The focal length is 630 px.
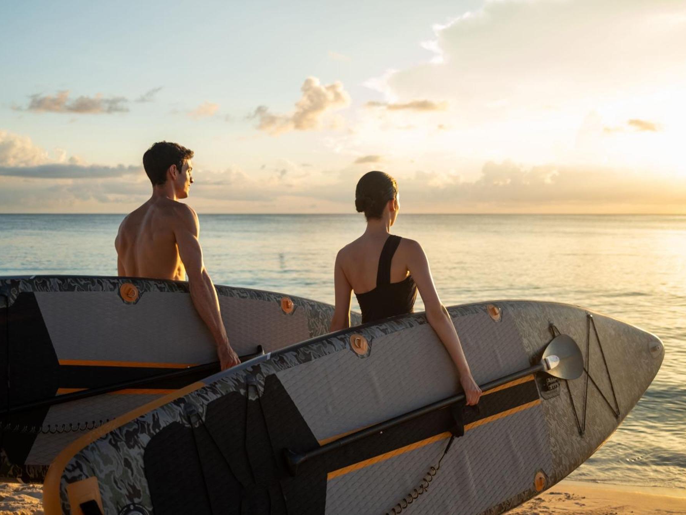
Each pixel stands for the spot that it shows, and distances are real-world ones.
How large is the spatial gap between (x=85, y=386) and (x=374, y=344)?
6.23 feet

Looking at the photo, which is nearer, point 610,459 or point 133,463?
point 133,463

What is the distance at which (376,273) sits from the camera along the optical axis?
3.11m

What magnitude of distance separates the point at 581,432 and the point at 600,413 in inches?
11.9

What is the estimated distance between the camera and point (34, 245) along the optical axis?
36.6m

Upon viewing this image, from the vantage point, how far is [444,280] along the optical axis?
68.6 feet

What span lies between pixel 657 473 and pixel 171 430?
4.66 metres

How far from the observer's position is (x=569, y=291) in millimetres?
18527

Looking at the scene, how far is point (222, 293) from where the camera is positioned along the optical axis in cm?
455

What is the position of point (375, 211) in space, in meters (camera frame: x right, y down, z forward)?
(0.15, -0.22, 3.03)

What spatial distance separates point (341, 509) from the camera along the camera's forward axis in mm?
2868

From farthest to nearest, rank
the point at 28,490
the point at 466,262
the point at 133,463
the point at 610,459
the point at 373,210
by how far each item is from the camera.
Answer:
the point at 466,262, the point at 610,459, the point at 28,490, the point at 373,210, the point at 133,463

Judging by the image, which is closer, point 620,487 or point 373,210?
point 373,210

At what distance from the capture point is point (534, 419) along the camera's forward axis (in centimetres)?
382

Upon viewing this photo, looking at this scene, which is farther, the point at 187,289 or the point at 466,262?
the point at 466,262

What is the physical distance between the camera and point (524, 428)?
12.2ft

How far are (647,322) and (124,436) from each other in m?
13.0

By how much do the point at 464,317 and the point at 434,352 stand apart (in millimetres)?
462

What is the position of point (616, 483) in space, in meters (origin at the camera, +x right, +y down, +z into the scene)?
(2.30, 1.90, 5.26)

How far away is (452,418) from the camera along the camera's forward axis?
3.33 meters

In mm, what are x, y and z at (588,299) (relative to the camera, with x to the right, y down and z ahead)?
(6650, 1149, 16918)

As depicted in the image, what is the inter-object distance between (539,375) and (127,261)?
9.16ft

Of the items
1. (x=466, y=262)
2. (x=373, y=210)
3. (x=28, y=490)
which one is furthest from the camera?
(x=466, y=262)
